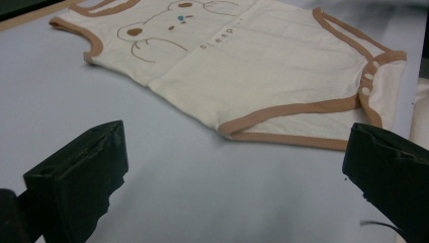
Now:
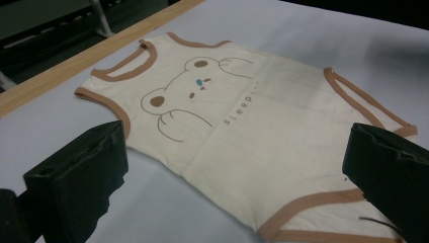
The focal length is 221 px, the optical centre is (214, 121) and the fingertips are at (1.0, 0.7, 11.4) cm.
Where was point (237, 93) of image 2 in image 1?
[218, 27]
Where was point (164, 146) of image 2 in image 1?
[134, 64]
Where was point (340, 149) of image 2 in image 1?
[321, 69]
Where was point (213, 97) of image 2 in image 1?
[193, 29]
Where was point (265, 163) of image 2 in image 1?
[238, 79]
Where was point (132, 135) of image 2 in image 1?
[102, 55]
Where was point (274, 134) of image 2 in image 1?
[252, 57]
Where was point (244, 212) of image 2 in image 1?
[208, 114]
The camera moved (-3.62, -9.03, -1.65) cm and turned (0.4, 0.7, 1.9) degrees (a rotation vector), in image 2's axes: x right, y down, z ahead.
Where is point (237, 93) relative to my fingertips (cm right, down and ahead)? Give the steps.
In image 1: (218, 27)
Lens distortion: small
With the camera's turn undone = (218, 27) rotated by (-0.4, -0.7, -1.9) degrees = (212, 29)
Parallax in y = 29 - 93 = -64 px
Pixels from centre = 29 - 121 = -92 px
Depth = (focal length * move down - pixels from centre * move ahead) / parallax = (221 * (-9.03) - (-92) * (-1.65)) / (-64) = (-1995.63 - 151.8) / (-64) = -2147.43 / (-64) = 33.6 cm
Right of the camera = (x - centre x) * depth / focal length = (237 - 214) * 33.6 / 221 = 3.5 cm
Down from the camera = (y - centre y) * depth / focal length = (93 - 121) * 33.6 / 221 = -4.3 cm
From the fingertips = (right, down, depth) - fingertips = (3.5, -4.3, 33.6) - (1.0, 0.7, 11.4) = (2.5, -5.0, 22.2) cm
Between the fingers? no
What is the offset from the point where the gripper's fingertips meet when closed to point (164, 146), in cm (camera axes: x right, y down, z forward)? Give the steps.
In image 1: (134, 64)
Lens distortion: small
With the camera's turn undone = (134, 64) rotated by (-0.4, -0.7, -1.9) degrees = (129, 68)
Parallax in y = 68 - 146 = -78 px
Pixels from centre = 68 - 121 = -53 px
Depth = (focal length * move down - pixels from centre * move ahead) / parallax = (221 * (-9.03) - (-53) * (-1.65)) / (-78) = (-1995.63 - 87.45) / (-78) = -2083.08 / (-78) = 26.7 cm
Right of the camera = (x - centre x) * depth / focal length = (164 - 214) * 26.7 / 221 = -6.0 cm
Down from the camera = (y - centre y) * depth / focal length = (146 - 121) * 26.7 / 221 = 3.0 cm
From the fingertips = (right, down, depth) - fingertips = (-6.0, 3.0, 26.7) - (1.0, 0.7, 11.4) = (-7.0, 2.3, 15.3) cm
Between the fingers? no
